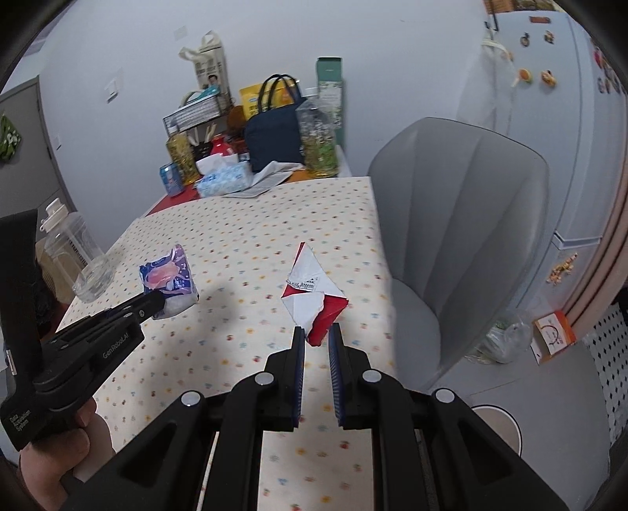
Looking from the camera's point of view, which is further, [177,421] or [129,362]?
[129,362]

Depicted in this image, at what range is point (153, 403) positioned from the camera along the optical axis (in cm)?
19.8

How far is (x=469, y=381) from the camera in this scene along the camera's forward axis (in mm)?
770

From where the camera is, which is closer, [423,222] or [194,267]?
[194,267]

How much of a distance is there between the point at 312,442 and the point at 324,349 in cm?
9.6

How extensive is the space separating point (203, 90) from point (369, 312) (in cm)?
97.1

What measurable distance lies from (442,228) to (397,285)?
0.728 ft

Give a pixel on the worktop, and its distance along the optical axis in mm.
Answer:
[243, 252], 380 mm

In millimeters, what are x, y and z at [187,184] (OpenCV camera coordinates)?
(-459, -309, 752)

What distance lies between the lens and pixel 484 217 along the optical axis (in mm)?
382

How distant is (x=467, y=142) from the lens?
1.329ft

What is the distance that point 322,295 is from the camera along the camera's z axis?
5.92 inches

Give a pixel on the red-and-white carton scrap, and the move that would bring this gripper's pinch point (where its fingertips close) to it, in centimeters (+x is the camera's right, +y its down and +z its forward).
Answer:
(318, 299), offset (0.2, -1.8, 1.8)

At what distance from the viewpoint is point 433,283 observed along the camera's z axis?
1.875 feet

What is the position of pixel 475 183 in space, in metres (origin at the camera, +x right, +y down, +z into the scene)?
(0.340, -0.181, 0.402)

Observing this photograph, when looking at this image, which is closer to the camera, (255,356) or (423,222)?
(255,356)

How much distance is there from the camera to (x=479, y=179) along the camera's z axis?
389 millimetres

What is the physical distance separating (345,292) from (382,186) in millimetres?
403

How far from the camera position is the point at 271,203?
1.626 ft
